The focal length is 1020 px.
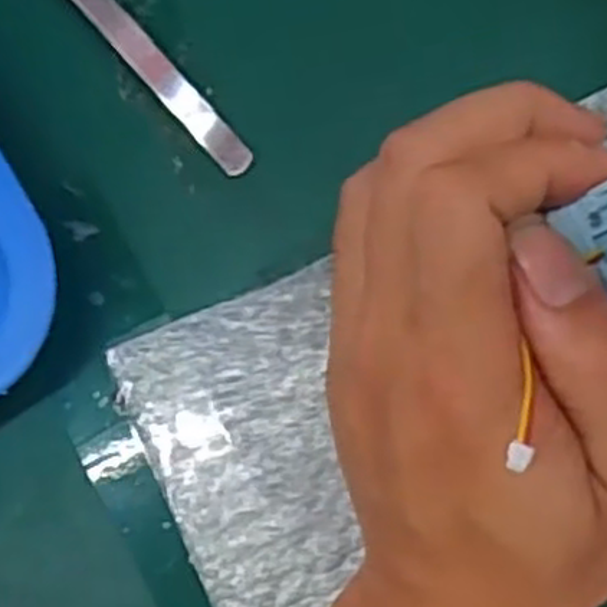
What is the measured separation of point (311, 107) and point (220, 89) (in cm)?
2.8

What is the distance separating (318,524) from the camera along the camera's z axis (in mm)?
294

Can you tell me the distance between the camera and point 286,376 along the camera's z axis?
297 millimetres

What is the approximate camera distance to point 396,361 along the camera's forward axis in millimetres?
221

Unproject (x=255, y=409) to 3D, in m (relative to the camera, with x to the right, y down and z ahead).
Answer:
(-0.014, 0.031, 0.298)

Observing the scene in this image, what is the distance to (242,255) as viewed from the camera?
1.002 feet

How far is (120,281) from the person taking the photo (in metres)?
0.309

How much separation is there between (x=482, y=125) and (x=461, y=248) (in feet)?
0.116

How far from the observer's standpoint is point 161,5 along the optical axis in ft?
1.022

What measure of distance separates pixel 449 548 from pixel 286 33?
0.532ft

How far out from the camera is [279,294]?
0.974 feet

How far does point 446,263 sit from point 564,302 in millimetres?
25

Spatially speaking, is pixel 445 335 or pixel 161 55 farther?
pixel 161 55

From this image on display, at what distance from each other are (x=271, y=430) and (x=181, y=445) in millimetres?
28

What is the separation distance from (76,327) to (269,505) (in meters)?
0.081

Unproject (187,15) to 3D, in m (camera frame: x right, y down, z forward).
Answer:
(-0.035, -0.086, 0.311)

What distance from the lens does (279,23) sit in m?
0.310

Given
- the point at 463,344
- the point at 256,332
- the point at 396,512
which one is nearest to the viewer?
the point at 463,344

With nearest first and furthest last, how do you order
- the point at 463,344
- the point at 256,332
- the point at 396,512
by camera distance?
the point at 463,344 < the point at 396,512 < the point at 256,332

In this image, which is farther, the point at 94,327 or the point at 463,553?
the point at 94,327

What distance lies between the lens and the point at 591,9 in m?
0.299

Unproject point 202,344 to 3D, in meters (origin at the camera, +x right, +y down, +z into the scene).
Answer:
(-0.030, 0.012, 0.302)

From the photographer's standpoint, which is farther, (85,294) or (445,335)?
(85,294)
